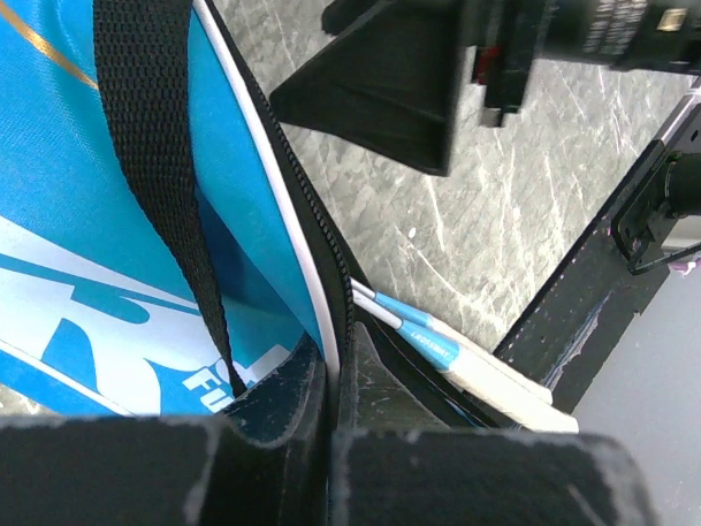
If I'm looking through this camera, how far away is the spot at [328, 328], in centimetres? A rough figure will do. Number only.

12

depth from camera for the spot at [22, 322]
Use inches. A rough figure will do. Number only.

10

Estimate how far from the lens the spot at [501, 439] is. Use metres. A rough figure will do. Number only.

0.03

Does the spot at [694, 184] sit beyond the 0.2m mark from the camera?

yes

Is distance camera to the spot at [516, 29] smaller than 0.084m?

no

